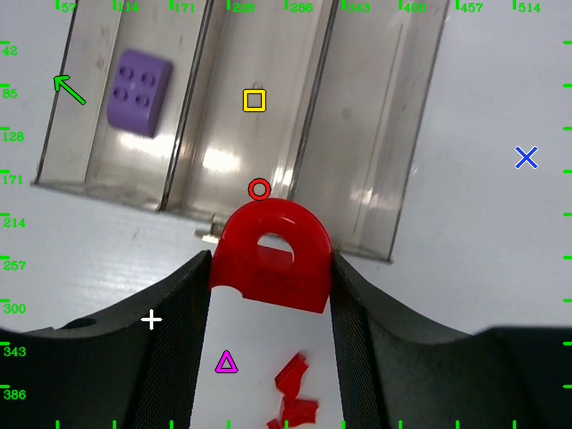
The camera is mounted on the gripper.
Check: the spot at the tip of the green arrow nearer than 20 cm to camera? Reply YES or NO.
NO
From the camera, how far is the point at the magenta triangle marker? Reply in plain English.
In camera coordinates, the point at the magenta triangle marker has a depth of 29.4 cm.
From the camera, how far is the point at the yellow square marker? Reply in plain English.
The distance between the lens and the point at the yellow square marker is 28.3 cm.
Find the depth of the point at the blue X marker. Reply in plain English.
In camera coordinates, the point at the blue X marker has a depth of 31.4 cm.
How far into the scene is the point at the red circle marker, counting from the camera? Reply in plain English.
From the lens, the point at the red circle marker is about 28.8 cm away.
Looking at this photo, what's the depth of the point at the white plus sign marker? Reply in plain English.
The camera sees the point at the white plus sign marker at a depth of 8.1 cm.
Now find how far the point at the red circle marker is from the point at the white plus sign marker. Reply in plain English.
The straight-line distance between the point at the white plus sign marker and the point at the red circle marker is 21.2 cm.
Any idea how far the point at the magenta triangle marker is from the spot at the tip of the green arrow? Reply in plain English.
From the point at the magenta triangle marker to the spot at the tip of the green arrow it is 26.3 cm.
